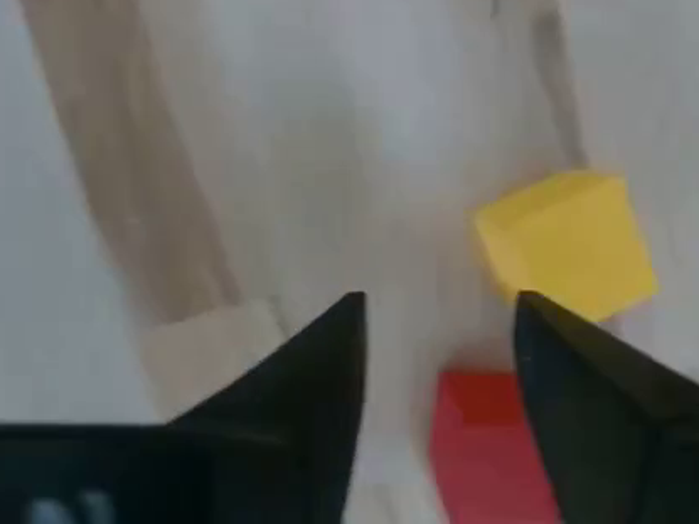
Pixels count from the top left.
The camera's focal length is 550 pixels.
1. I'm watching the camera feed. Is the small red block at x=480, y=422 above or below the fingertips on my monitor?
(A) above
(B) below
B
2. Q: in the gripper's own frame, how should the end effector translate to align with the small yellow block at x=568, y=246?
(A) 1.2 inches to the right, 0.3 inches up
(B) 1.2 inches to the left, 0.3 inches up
A
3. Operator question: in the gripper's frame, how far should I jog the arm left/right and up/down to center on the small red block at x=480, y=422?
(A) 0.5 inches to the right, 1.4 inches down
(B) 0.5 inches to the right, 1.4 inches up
A
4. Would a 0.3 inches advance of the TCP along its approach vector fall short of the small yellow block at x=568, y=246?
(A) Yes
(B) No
A
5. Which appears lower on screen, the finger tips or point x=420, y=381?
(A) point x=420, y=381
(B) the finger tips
A
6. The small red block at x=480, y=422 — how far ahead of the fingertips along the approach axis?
0.4 inches.
